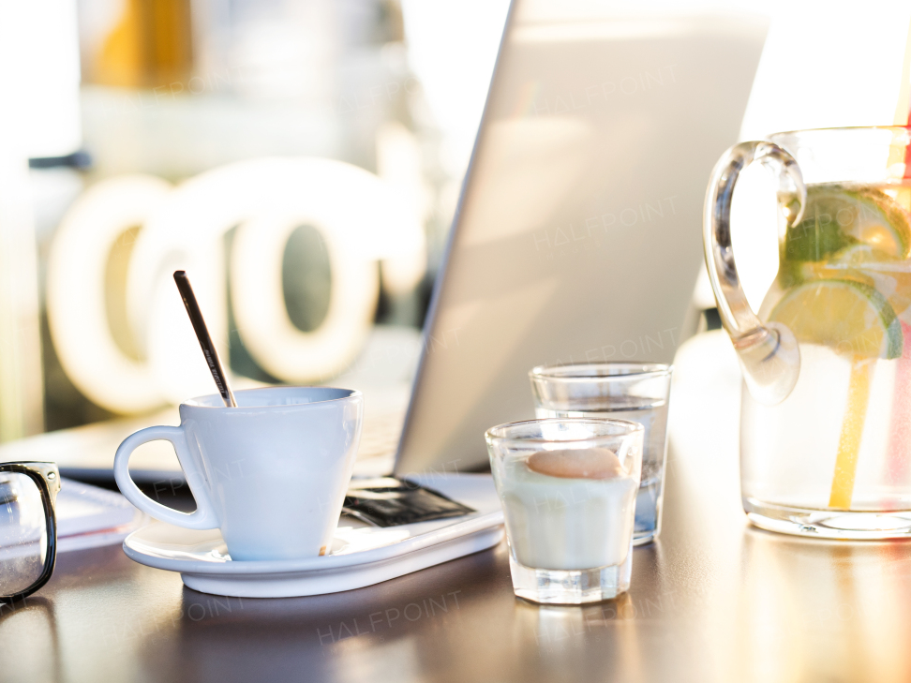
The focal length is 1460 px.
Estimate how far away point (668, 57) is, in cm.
72.6
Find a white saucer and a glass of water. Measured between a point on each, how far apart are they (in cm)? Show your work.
White saucer: at (344, 556), depth ≈ 52.5 cm
Glass of water: at (615, 403), depth ≈ 58.6 cm
Gap across the image ≈ 12.2 cm
Depth gap = 58.6 - 52.5 = 6.1 cm
Straight-line distance = √(gap across the image² + depth gap²) = √(12.2² + 6.1²) = 13.6 cm
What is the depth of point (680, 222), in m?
0.803
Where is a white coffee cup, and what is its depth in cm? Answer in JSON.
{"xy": [260, 467], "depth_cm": 53.2}
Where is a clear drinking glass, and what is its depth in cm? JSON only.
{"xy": [568, 505], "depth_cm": 50.8}
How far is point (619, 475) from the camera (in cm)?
51.5
